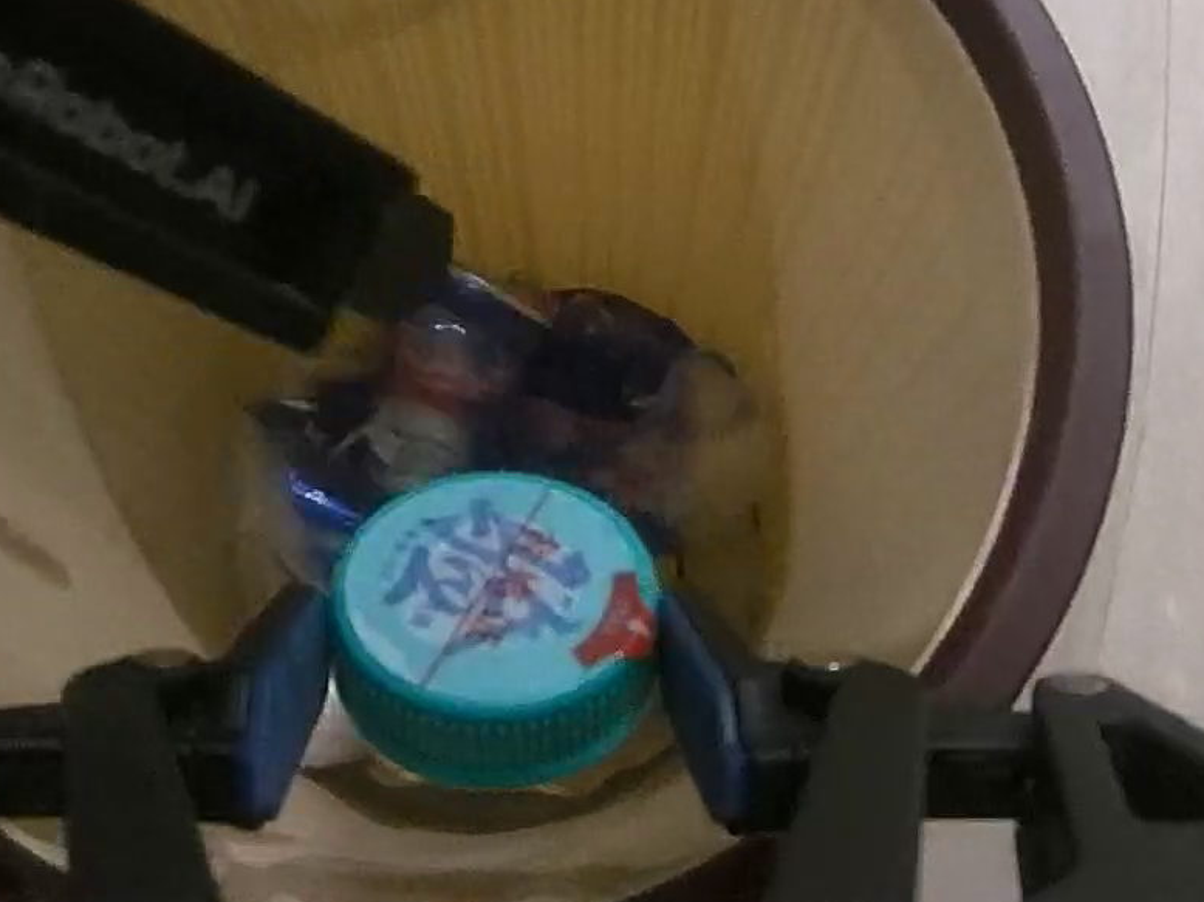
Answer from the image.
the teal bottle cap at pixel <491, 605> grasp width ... 1.5 inches
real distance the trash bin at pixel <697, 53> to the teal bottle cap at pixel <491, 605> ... 7.3 inches
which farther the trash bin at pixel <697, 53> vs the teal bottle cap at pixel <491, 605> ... The trash bin
